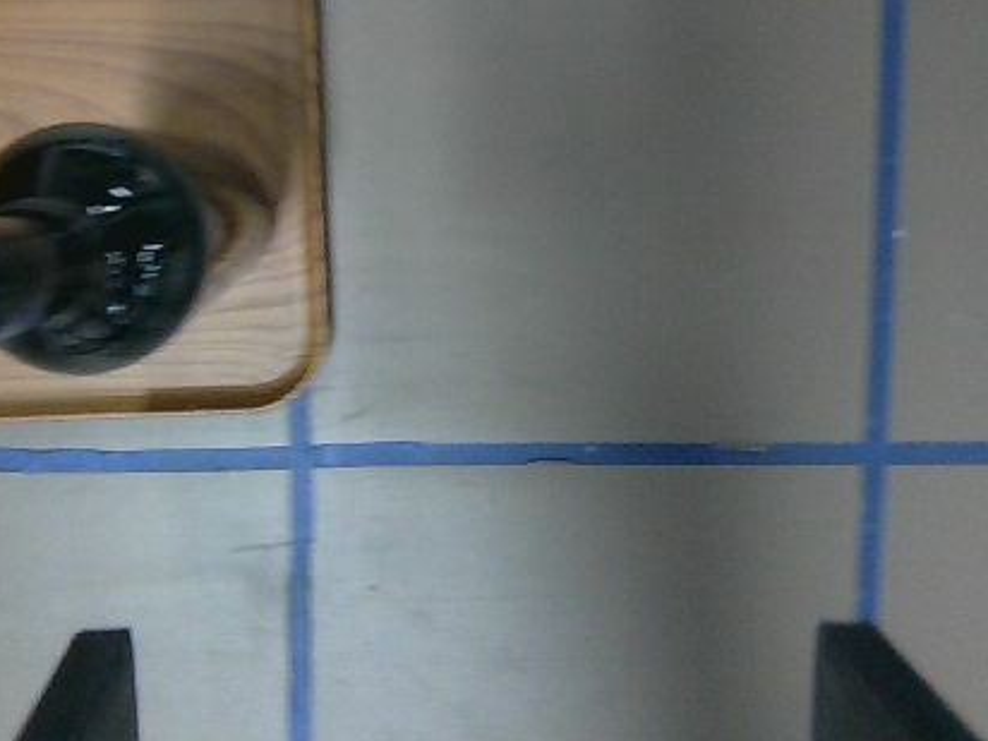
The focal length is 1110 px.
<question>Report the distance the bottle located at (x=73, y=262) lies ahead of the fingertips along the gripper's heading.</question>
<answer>Roughly 12.1 centimetres.</answer>
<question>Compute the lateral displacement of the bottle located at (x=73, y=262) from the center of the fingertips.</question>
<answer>8.9 centimetres to the left.</answer>
